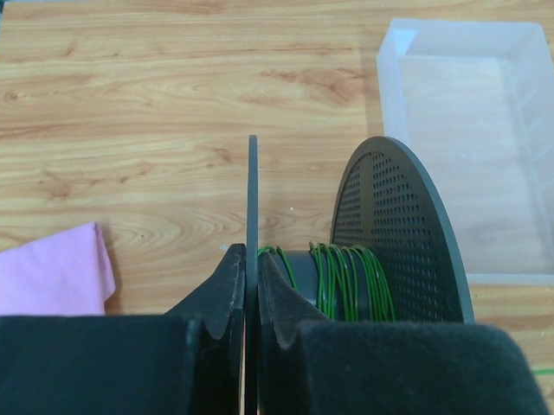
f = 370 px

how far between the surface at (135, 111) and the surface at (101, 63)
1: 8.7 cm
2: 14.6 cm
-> 1
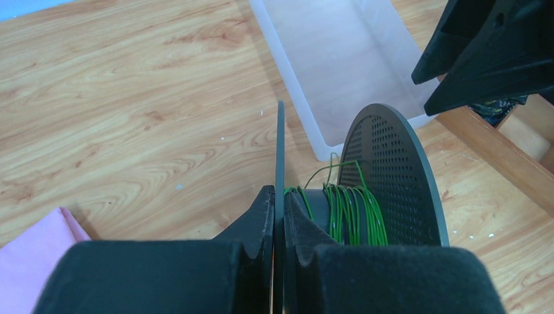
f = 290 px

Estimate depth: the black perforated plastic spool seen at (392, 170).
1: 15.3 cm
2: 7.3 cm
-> 1
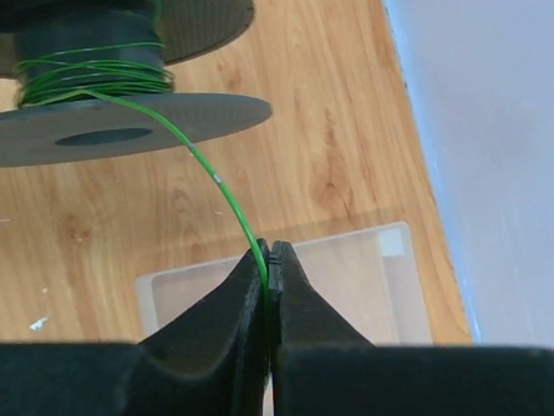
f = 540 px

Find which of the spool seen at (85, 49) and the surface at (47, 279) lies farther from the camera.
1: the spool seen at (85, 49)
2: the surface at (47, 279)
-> 2
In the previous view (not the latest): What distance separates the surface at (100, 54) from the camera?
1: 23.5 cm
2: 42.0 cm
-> 2
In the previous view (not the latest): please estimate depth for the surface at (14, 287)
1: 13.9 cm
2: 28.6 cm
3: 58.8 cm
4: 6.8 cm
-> 2
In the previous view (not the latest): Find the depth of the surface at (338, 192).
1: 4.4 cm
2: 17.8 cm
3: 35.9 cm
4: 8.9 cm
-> 2
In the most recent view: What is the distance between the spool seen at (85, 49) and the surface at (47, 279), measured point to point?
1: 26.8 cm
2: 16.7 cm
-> 1
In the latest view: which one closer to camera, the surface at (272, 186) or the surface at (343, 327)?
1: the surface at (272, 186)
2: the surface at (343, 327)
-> 2
